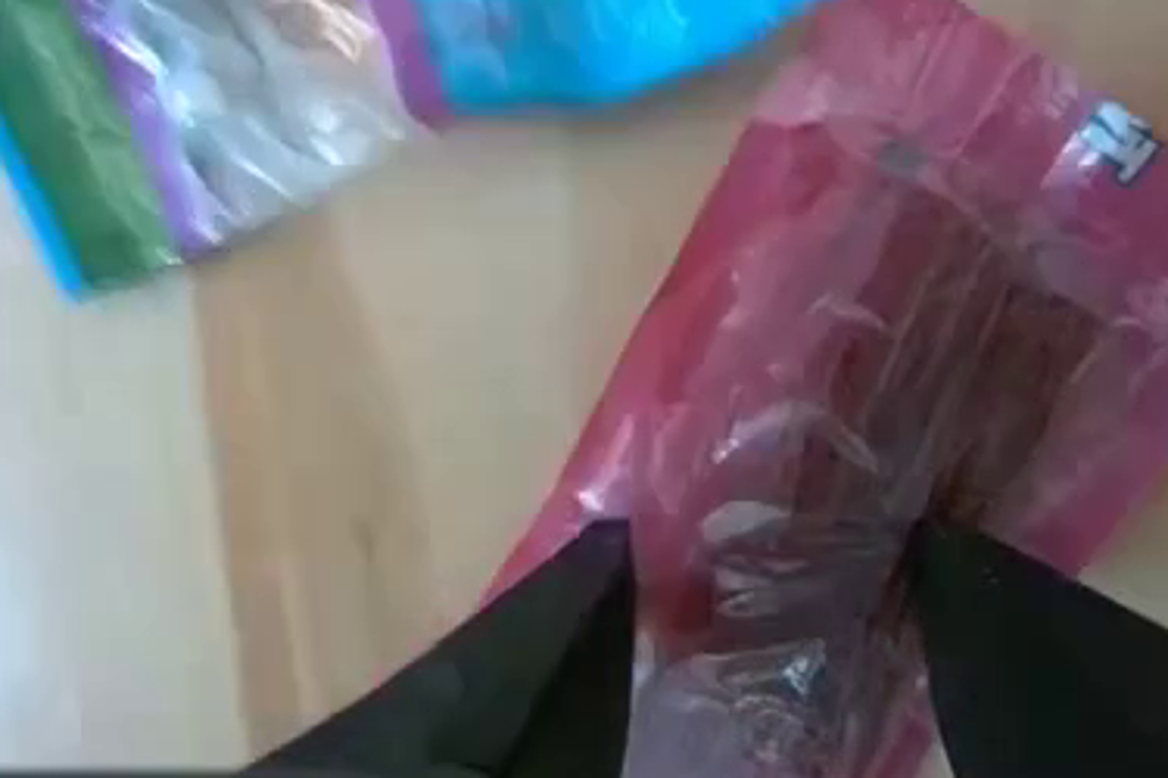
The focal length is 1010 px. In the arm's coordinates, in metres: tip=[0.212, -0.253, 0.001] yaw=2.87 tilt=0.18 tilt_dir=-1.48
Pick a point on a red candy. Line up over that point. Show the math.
Red candy: pixel (929, 409)
Where the gripper would land: (781, 561)
Offset right in the picture ≈ 0.015 m
Offset up in the picture ≈ 0.018 m
Picture right, in the arm's axes = (cos(yaw), sin(yaw)) = (cos(2.87), sin(2.87)) = (-0.963, 0.268)
Picture up, in the arm's axes = (-sin(yaw), cos(yaw)) = (-0.268, -0.963)
Move = offset right * picture right + offset up * picture up = 0.015 * (-0.963, 0.268) + 0.018 * (-0.268, -0.963) = (-0.019, -0.013) m
New position = tip + move = (0.212, -0.253) + (-0.019, -0.013) = (0.193, -0.266) m
Length of the move = sqrt((-0.019)^2 + (-0.013)^2) = 0.023 m
Lined up before the move (within 0.02 m)? 0.023 >= 0.02, so no
